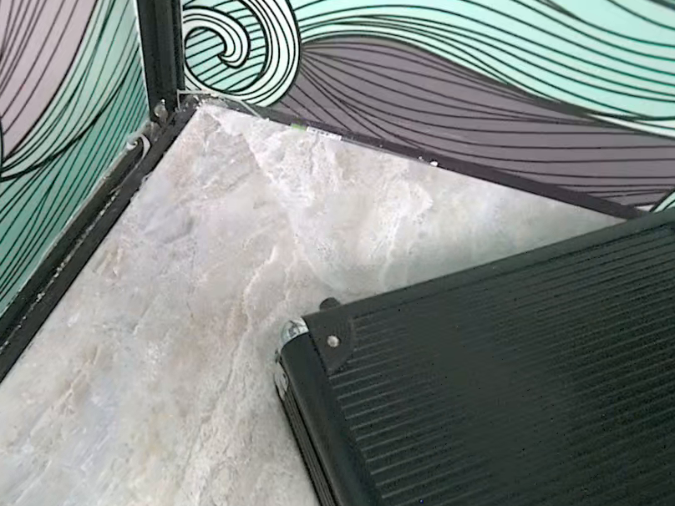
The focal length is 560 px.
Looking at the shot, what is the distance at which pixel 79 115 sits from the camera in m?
0.407

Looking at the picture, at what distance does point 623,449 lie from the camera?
0.295 m

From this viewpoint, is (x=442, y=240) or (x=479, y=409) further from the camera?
(x=442, y=240)

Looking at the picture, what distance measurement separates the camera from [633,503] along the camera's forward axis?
279mm

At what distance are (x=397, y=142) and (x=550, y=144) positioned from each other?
0.414 ft

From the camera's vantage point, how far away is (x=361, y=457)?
271 millimetres

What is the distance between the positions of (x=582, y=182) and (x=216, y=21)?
0.348m

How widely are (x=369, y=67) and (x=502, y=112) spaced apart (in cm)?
11.6

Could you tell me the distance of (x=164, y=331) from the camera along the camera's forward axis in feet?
1.176

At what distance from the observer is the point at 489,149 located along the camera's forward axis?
521mm

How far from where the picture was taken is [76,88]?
0.393m

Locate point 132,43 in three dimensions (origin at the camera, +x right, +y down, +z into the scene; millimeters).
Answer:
(-181, -172, 459)

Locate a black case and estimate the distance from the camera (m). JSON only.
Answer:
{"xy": [667, 441], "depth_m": 0.301}

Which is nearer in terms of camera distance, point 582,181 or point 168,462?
point 168,462

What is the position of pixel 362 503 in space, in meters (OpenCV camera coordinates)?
(0.008, 0.102, 0.260)

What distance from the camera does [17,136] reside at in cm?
34.2

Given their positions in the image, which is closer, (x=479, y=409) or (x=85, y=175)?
(x=479, y=409)

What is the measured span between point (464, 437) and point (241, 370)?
0.449ft
